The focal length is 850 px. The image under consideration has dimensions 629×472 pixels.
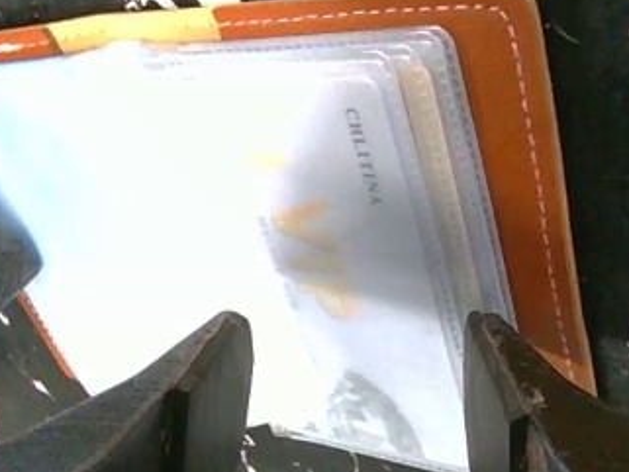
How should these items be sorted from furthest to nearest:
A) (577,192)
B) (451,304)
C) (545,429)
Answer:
(451,304) → (577,192) → (545,429)

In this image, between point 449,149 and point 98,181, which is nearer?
point 449,149

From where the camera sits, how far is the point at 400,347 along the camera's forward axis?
171 millimetres

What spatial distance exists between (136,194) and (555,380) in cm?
10.9

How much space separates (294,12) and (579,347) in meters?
0.076

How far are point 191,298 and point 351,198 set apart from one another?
0.060 m

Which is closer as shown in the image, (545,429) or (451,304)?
(545,429)

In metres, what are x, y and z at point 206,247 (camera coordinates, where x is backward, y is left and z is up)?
(-0.184, 0.022, -0.002)

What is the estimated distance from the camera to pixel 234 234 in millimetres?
177

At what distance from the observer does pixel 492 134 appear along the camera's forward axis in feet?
0.429

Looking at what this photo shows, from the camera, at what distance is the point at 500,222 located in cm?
14.0

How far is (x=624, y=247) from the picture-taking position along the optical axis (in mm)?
136

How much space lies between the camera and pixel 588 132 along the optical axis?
0.418 ft

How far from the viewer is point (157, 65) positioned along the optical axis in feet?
0.523

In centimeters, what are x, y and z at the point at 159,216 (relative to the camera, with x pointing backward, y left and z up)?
(-18.5, 3.2, 0.4)

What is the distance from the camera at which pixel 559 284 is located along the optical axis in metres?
0.142

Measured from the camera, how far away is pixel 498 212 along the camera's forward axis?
139mm

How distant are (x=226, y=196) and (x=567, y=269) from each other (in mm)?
69

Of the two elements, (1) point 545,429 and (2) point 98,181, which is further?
(2) point 98,181

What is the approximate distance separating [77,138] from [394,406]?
88mm

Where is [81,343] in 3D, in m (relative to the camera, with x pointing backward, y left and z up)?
(-0.235, 0.062, -0.029)

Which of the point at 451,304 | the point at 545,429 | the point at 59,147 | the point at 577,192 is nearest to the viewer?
the point at 545,429
